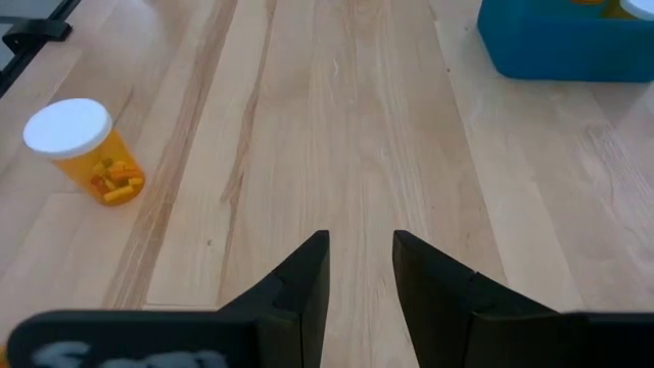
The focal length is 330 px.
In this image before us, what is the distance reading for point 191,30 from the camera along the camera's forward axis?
365 millimetres

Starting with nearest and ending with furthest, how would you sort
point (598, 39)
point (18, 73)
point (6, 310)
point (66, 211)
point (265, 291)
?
point (265, 291) → point (6, 310) → point (66, 211) → point (598, 39) → point (18, 73)

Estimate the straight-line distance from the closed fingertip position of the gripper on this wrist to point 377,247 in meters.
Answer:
0.12

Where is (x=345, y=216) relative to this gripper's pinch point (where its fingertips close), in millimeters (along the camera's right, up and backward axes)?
(2, -4, -132)

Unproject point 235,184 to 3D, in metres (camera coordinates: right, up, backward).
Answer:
(-0.071, 0.001, -0.253)

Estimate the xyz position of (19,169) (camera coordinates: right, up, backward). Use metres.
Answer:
(-0.241, 0.013, -0.255)

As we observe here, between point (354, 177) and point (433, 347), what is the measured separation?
19.2 centimetres

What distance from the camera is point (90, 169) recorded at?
20.7 centimetres

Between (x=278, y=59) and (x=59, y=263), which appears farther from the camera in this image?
(x=278, y=59)

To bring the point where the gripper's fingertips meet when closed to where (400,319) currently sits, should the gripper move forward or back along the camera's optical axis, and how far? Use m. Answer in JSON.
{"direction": "forward", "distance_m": 0.094}

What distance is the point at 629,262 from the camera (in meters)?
0.23

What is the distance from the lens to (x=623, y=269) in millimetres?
225

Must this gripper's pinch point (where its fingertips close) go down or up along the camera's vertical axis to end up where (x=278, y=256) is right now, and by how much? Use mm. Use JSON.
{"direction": "down", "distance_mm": 29}

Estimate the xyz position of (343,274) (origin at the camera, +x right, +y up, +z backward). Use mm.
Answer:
(10, -58, -217)

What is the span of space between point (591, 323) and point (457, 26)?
420mm

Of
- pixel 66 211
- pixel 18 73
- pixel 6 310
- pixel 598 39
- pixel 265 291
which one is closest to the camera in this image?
pixel 265 291

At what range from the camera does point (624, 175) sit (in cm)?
26.9

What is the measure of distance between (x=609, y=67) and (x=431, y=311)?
1.231 ft

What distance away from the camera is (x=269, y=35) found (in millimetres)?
363

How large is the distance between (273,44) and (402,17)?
0.517 ft

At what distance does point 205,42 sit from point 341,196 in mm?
238

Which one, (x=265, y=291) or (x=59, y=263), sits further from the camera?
(x=59, y=263)

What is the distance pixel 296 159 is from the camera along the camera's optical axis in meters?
0.27

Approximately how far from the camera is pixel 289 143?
27.8 cm

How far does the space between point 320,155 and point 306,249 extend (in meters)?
0.19

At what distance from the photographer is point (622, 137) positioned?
29.3 cm

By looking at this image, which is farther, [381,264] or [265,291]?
[381,264]
